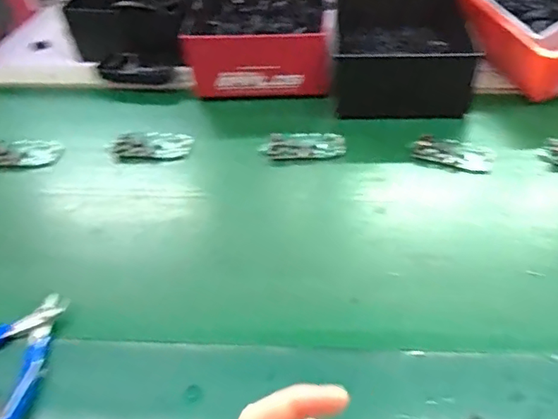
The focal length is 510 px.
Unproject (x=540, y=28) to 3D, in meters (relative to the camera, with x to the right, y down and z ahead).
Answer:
(0.338, -0.234, 0.621)

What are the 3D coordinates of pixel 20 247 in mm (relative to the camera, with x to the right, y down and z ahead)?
(-270, 39, 578)

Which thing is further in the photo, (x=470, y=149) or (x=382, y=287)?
(x=470, y=149)

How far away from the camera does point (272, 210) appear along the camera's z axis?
583mm

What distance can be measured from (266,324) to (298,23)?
520 mm

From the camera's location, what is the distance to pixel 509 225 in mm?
542

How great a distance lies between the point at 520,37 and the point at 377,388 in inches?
19.06

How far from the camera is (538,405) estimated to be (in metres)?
0.388

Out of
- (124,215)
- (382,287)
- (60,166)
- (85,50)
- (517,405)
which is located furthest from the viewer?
(85,50)

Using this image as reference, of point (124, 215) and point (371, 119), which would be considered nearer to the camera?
point (124, 215)

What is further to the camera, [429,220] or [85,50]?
[85,50]

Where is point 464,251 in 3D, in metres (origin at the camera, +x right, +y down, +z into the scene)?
(0.200, 0.045, 0.533)

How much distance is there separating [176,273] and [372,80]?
0.359m

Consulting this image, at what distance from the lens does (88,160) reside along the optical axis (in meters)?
0.656

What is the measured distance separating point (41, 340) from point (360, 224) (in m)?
0.323

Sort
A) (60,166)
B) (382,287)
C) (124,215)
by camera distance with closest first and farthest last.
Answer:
1. (382,287)
2. (124,215)
3. (60,166)

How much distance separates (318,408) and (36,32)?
34.85 inches

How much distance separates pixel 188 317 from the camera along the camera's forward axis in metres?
0.522

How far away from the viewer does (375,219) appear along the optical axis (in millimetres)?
567

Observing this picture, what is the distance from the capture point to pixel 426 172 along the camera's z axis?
1.967 feet

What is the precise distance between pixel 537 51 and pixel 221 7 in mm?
499

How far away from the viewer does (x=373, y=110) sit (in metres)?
0.694

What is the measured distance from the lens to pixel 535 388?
399mm
